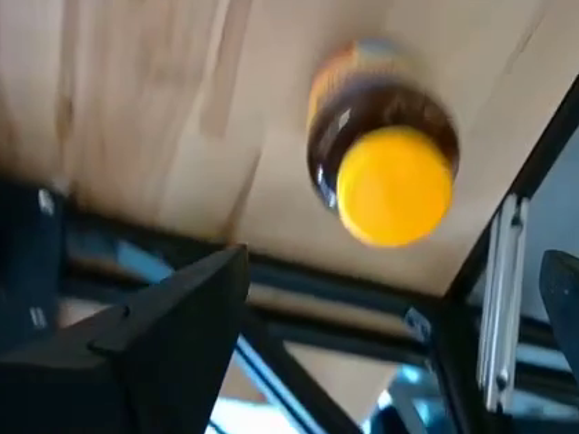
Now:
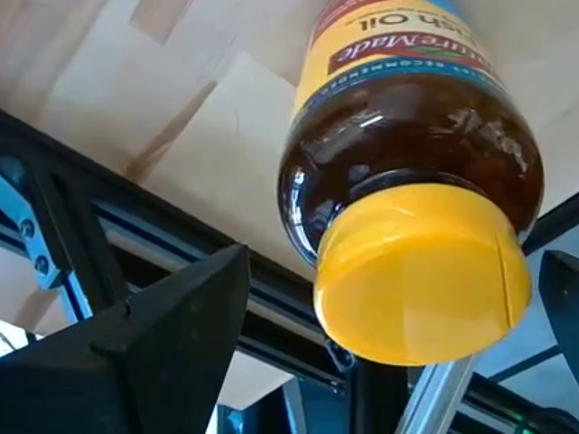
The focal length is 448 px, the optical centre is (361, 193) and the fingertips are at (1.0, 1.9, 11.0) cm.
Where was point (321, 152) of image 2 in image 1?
[324, 148]
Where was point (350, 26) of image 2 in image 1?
[324, 78]
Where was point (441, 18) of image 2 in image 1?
[374, 55]
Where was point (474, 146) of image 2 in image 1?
[410, 118]
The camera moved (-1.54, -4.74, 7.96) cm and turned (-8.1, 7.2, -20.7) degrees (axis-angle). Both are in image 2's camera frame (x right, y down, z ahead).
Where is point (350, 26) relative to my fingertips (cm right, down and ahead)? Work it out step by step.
Same point in image 1: (324, 78)
Lens distortion: small
Corrected for the turn = (324, 78) rotated by (8.1, -7.2, 20.7) degrees = (322, -10)
Shift in y = -10 − 26 = -36 px
Pixels from centre = -10 − 193 = -203 px
Depth = (focal length × move down − pixels from centre × move ahead) ÷ shift = (448 × (-4.74) − (-203) × 7.96) ÷ (-36) = (-2123.52 − (-1615.88)) ÷ (-36) = -507.64 ÷ (-36) = 14.1 cm
Right of the camera = (x − centre x) × depth ÷ focal length = (350 − 361) × 14.1 ÷ 448 = -0.3 cm
Down from the camera = (y − centre y) × depth ÷ focal length = (26 − 193) × 14.1 ÷ 448 = -5.3 cm
From the fingertips = (right, down, depth) − fingertips = (-0.3, -5.3, 14.1) − (1.0, 1.9, 11.0) = (-1.3, -7.2, 3.1) cm
Would closing now pinch that exact spot? no
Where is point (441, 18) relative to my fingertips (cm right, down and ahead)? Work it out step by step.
Same point in image 1: (374, 55)
Lens distortion: small
Corrected for the turn = (374, 55) rotated by (8.1, -7.2, 20.7) degrees = (380, -12)
Shift in x = 380 − 441 = -61 px
Pixels from centre = 380 − 361 = 19 px
Depth = (focal length × move right − pixels from centre × move ahead) ÷ shift = (448 × (-1.54) − 19 × 7.96) ÷ (-61) = (-689.92 − 151.24) ÷ (-61) = -841.16 ÷ (-61) = 13.8 cm
Right of the camera = (x − centre x) × depth ÷ focal length = (441 − 361) × 13.8 ÷ 448 = 2.5 cm
Down from the camera = (y − centre y) × depth ÷ focal length = (18 − 193) × 13.8 ÷ 448 = -5.4 cm
From the fingertips = (right, down, depth) − fingertips = (2.5, -5.4, 13.8) − (1.0, 1.9, 11.0) = (1.5, -7.3, 2.8) cm
Would closing now pinch that exact spot? no
